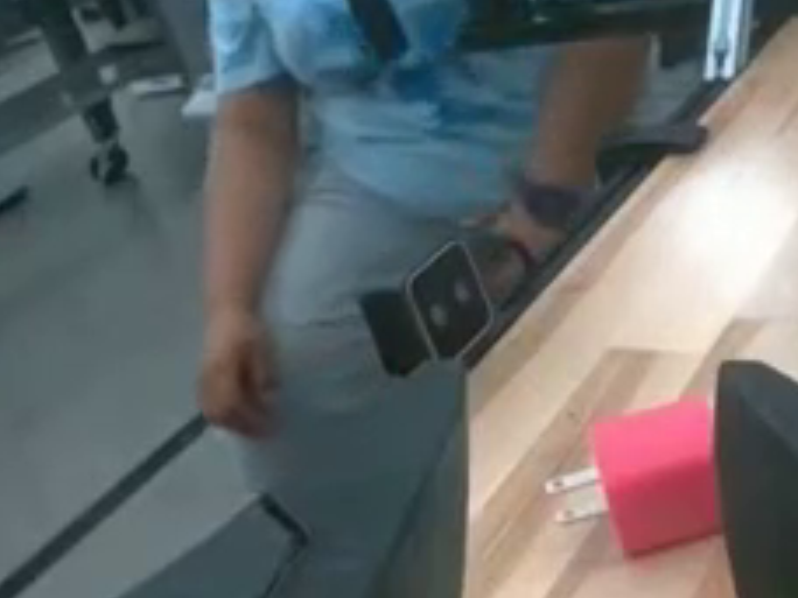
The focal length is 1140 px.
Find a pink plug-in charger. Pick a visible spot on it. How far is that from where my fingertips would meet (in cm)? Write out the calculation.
Where the fingertips would meet: at (595, 400), depth ≈ 10.9 cm
Pink plug-in charger: at (649, 473), depth ≈ 33.6 cm
Forward = object depth - fingertip depth = 33.6 - 10.9 = 22.7 cm
Right of the fingertips ≈ 3.8 cm
Down from the fingertips ≈ 6.0 cm
Distance = √(forward² + right² + down²) = √(22.7² + 3.8² + 6.0²) = 23.8 cm
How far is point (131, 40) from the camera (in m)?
3.508
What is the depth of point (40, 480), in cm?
214.4
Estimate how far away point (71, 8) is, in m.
3.388
